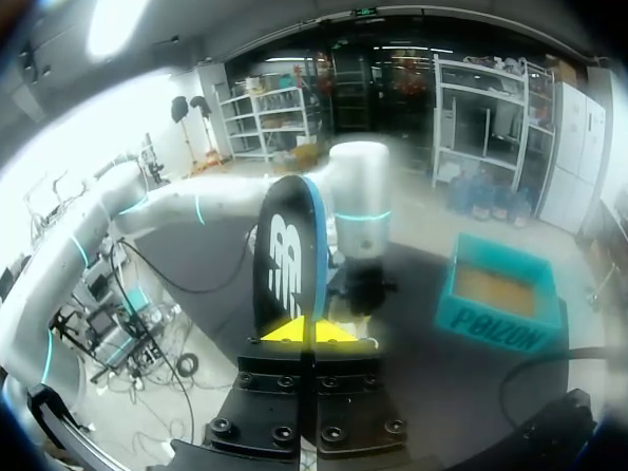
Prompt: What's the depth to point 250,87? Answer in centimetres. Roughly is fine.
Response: Its depth is about 336 centimetres.

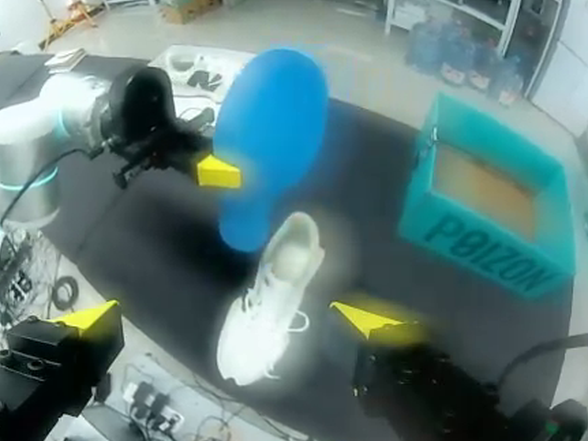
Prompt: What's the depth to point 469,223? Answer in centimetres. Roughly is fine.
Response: Its depth is about 42 centimetres.

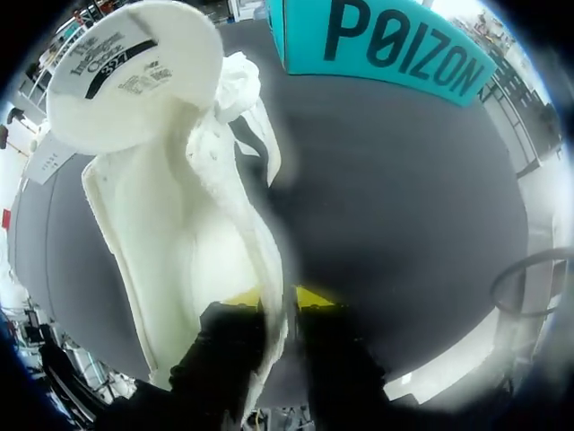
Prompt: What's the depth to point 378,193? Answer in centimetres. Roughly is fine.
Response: Its depth is about 17 centimetres.

